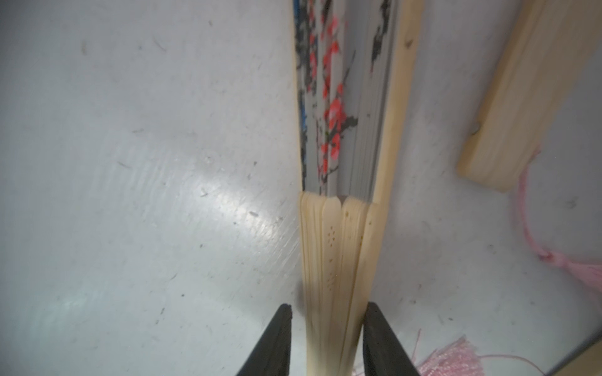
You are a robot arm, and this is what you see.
<question>Which way should you move, and how far in each direction, so you point directly at the pink tassel at <456, 361>?</question>
<answer>Translate 7.6 cm right and 3.3 cm down.</answer>
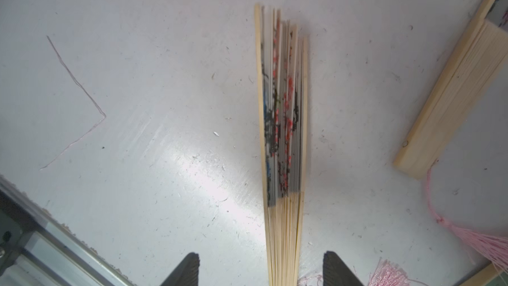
<question>Which way should you move, and how far in each direction, so you point directly at the pink tassel at <391, 283>?</question>
<answer>Translate 12.7 cm right and 7.8 cm down.</answer>
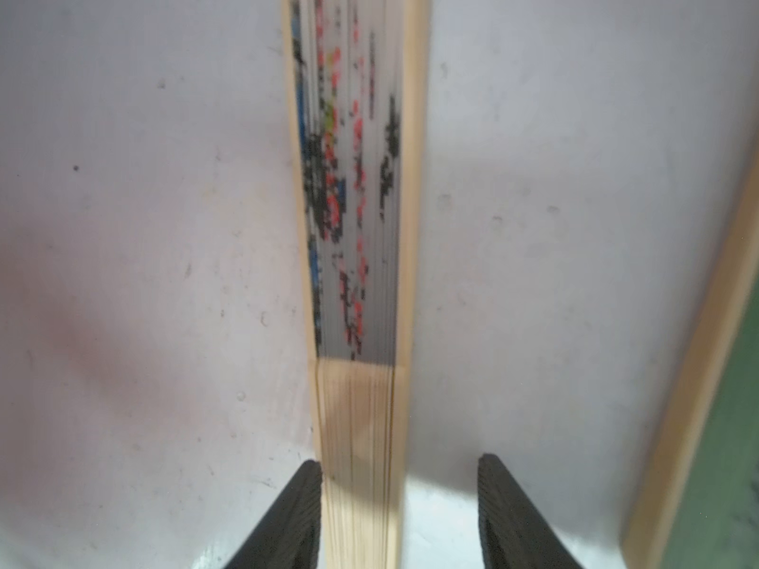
<question>Which way should you move, and how far in each direction, so you point directly at the fan at <360, 418>?</question>
<answer>Translate 0.2 cm left and 1.0 cm up.</answer>
